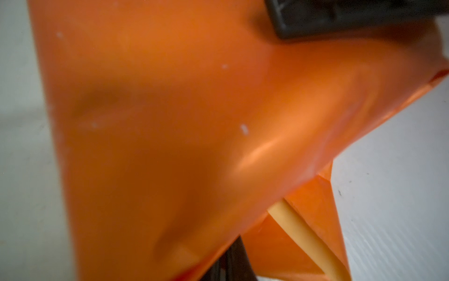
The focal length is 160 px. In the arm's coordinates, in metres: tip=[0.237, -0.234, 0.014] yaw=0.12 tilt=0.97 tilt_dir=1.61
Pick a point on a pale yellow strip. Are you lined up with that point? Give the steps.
Pale yellow strip: at (329, 262)
Going straight down, the gripper lands at: (220, 231)
Offset right in the image ≈ 0.068 m
Offset up in the image ≈ -0.017 m
Image right, in the arm's axes = (cos(yaw), sin(yaw)) = (cos(0.12), sin(0.12)) = (0.993, 0.120)
Image up, in the arm's axes = (-sin(yaw), cos(yaw)) = (-0.120, 0.993)
Move = offset right × image right + offset up × image up = 0.068 × (0.993, 0.120) + (-0.017) × (-0.120, 0.993) = (0.070, -0.009) m
Goal = tip + move = (0.237, -0.234) + (0.070, -0.009) = (0.307, -0.243) m
Length of the move = √(0.070² + (-0.009)²) = 0.071 m
Lined up (within 0.02 m)? 0.071 ≥ 0.02, so no
